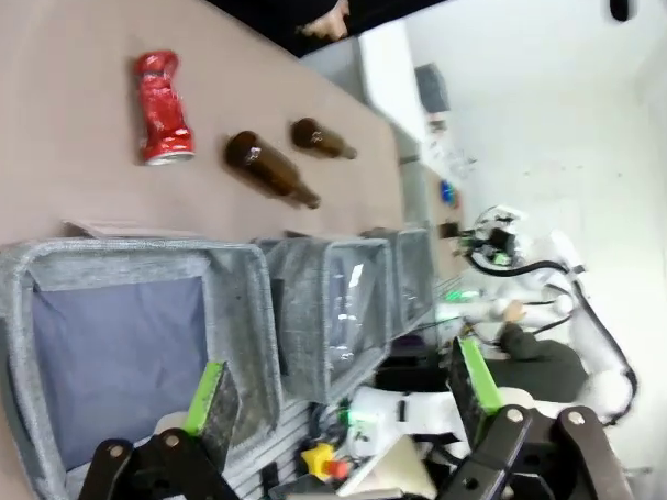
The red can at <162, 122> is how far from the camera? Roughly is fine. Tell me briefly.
The depth of the red can at <162, 122> is 366 millimetres.

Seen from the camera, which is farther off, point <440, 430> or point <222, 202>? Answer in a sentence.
Out of point <440, 430> and point <222, 202>, the one further from the camera is point <440, 430>.

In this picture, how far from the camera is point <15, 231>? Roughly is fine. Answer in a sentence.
The distance between the camera and point <15, 231> comes out to 250 millimetres.

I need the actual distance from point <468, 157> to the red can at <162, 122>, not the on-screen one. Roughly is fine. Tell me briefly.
Point <468, 157> and the red can at <162, 122> are 3535 millimetres apart.

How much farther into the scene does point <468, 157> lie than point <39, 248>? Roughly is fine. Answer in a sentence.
How much farther point <468, 157> is than point <39, 248> from the camera: 3309 millimetres.

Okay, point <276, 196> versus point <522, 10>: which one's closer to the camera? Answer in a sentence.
Comparing point <276, 196> with point <522, 10>, the nearer to the camera is point <276, 196>.

